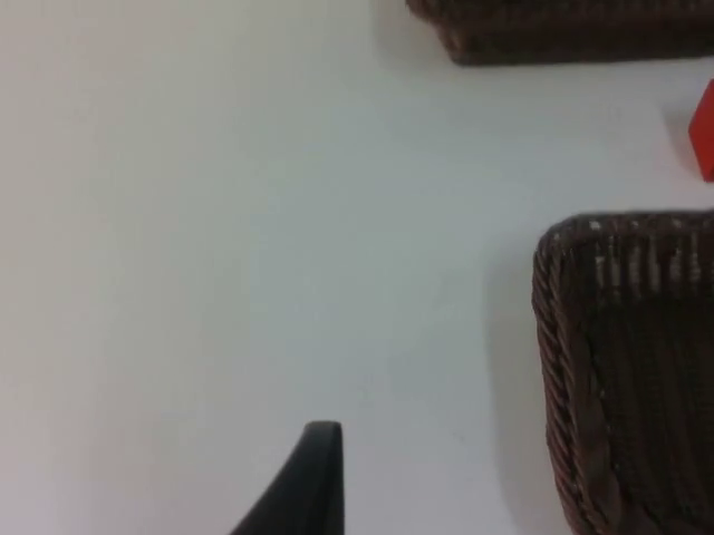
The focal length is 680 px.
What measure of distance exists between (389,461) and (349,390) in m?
0.050

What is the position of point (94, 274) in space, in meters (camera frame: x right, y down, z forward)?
(-0.186, -0.004, 0.482)

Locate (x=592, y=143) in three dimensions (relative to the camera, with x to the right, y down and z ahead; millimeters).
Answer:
(167, -99, 496)

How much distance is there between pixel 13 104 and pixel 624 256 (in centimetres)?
48.4

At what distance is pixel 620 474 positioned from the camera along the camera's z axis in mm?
380

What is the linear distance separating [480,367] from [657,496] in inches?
4.68

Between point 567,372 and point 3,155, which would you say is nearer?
point 567,372

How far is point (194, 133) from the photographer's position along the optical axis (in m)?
0.533

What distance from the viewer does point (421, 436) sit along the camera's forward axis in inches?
16.11

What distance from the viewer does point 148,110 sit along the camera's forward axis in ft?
1.799

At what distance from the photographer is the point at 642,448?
0.386 m

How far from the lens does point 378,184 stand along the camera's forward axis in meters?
0.497

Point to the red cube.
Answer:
[703, 128]

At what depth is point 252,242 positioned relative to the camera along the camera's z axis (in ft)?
1.583

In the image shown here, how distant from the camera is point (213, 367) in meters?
0.442

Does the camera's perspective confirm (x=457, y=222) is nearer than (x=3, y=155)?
Yes

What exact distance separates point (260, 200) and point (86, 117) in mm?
170

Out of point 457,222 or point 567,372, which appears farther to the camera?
point 457,222
